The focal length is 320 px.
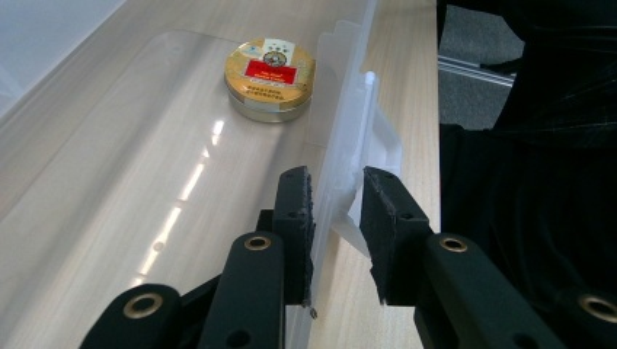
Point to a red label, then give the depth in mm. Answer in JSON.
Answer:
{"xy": [269, 77], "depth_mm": 232}

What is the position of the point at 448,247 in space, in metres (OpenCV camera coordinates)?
(0.031, 0.016, 0.070)

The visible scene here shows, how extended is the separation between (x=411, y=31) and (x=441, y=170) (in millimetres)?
151

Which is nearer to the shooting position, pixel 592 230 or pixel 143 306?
pixel 143 306

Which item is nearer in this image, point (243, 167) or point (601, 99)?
point (243, 167)

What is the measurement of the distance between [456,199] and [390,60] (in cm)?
15.3

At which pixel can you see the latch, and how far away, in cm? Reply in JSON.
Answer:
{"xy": [381, 137], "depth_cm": 16.7}

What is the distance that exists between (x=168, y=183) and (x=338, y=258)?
4.80 inches

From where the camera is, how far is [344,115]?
0.354 feet

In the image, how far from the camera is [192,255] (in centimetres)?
18.8

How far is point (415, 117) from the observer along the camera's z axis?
0.268 meters

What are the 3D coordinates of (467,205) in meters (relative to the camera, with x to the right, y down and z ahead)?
(0.157, 0.031, 0.311)

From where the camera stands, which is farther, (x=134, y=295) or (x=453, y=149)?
(x=453, y=149)

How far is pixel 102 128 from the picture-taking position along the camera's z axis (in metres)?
0.227

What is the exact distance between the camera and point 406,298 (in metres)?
0.079

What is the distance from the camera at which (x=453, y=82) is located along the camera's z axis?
1.232 metres

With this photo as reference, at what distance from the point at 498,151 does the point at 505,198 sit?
0.215 ft

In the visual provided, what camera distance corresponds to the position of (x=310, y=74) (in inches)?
9.40

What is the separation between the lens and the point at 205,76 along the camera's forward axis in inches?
10.41
